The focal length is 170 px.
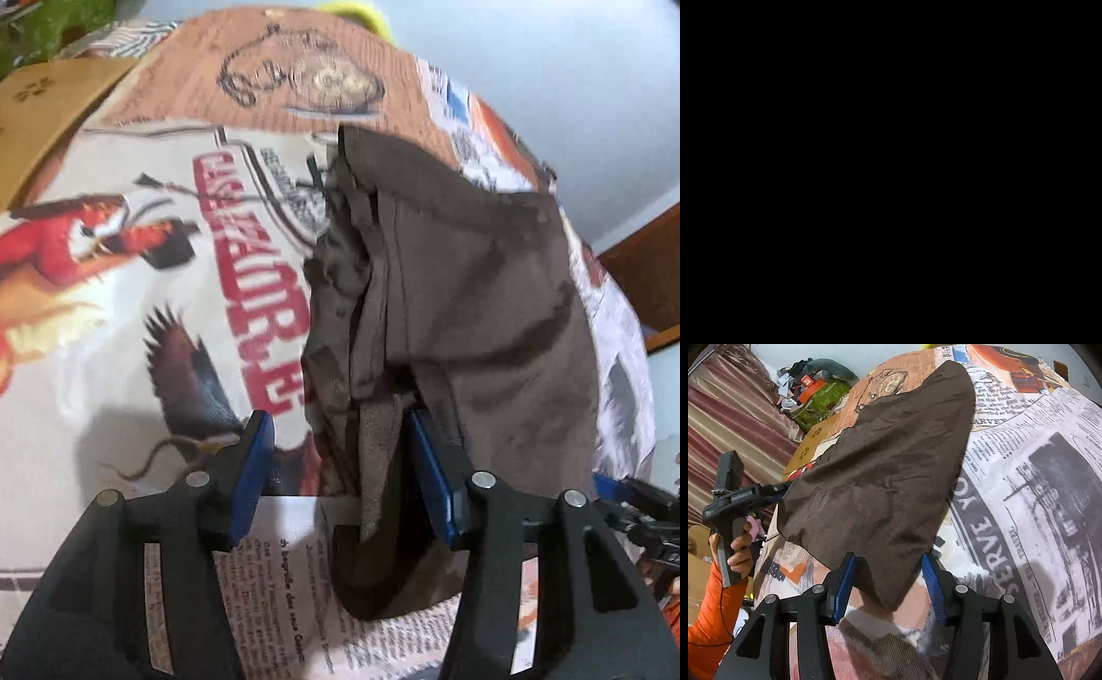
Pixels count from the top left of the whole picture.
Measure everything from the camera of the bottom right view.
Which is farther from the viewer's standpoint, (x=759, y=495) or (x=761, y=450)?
(x=761, y=450)

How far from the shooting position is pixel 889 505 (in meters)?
0.14

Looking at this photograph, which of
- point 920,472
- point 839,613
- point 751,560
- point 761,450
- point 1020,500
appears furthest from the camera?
point 761,450

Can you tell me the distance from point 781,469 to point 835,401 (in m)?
0.84

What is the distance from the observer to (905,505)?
0.430 ft

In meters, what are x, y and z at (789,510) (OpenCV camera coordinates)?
(-0.142, -0.003, 0.192)

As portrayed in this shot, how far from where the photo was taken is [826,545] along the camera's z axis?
0.14 m

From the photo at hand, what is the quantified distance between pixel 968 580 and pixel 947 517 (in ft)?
0.17

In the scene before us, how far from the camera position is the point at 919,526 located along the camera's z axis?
4.77 inches

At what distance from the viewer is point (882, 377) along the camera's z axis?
440 millimetres

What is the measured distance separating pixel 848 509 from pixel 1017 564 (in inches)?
5.78

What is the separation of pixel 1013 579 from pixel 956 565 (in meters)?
0.04

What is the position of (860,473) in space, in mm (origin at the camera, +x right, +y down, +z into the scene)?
(-35, -40, 167)

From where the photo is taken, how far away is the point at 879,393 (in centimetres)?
43.3

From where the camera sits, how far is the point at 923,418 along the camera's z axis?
0.16m

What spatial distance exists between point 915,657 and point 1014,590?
7.5 centimetres

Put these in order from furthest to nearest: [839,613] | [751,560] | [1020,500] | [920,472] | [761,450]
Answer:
1. [761,450]
2. [751,560]
3. [920,472]
4. [1020,500]
5. [839,613]

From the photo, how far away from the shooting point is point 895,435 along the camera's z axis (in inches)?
6.48

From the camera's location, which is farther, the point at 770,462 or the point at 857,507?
the point at 770,462

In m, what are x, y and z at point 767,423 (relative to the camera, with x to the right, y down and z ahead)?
(-1.301, -0.952, 1.147)

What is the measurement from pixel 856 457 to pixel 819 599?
0.498ft

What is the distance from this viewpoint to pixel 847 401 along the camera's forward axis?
1.842 feet

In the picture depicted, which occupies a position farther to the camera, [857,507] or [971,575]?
[857,507]
